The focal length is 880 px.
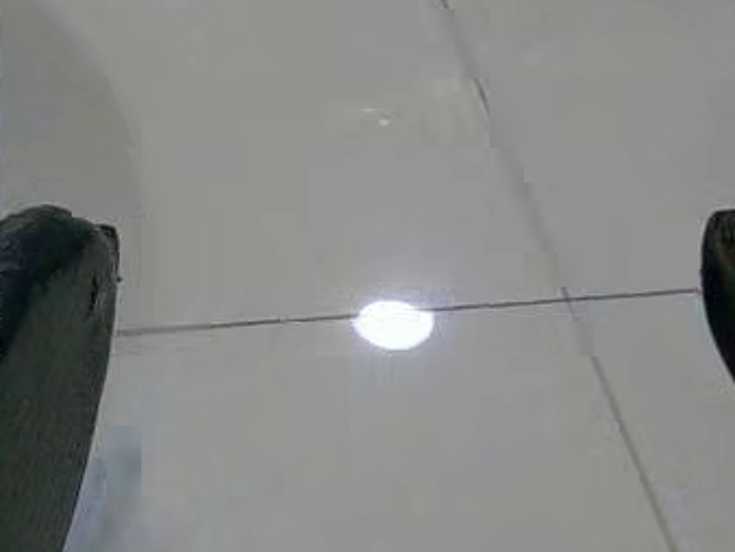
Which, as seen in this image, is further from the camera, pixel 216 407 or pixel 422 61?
pixel 422 61

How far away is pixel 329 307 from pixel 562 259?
0.735 ft

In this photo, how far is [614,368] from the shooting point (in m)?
0.75

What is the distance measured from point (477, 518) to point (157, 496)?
0.22 m

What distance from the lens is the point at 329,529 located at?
61.8 centimetres

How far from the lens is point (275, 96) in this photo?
0.83 m

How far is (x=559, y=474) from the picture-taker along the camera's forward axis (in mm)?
682

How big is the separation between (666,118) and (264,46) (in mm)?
431

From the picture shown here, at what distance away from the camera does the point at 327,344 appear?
2.298 ft

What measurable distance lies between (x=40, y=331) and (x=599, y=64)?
95.0 cm

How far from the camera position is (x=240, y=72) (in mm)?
836

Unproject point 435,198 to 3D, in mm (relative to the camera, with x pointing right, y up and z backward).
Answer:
(62, 71, -806)

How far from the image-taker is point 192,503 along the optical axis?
0.60 m

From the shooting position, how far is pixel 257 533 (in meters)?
0.60

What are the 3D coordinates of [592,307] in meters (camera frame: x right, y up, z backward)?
(0.195, -0.026, -0.779)

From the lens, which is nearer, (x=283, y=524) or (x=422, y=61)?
(x=283, y=524)

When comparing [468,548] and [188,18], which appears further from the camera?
[188,18]

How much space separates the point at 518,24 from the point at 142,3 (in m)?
0.41

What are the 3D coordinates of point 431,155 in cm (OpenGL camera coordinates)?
(6.0, 11.5, -83.3)

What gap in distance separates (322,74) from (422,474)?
404 mm

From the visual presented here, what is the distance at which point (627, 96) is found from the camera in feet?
3.06
